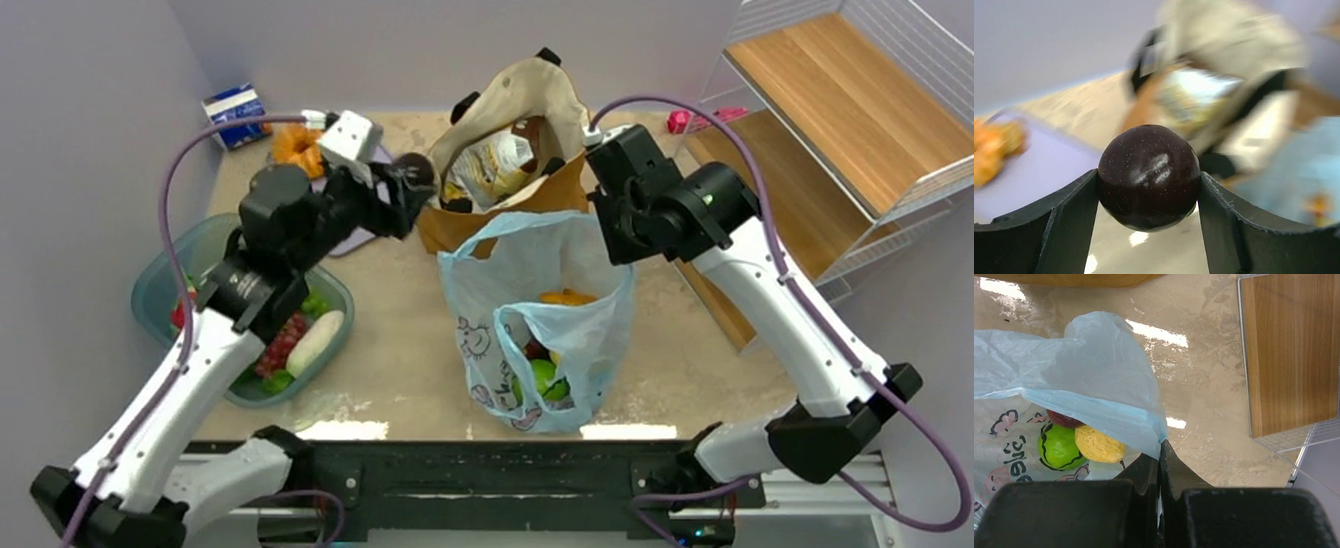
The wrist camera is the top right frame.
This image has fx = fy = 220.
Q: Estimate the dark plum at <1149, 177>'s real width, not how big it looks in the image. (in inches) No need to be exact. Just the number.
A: 2
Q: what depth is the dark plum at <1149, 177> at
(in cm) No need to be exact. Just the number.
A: 12
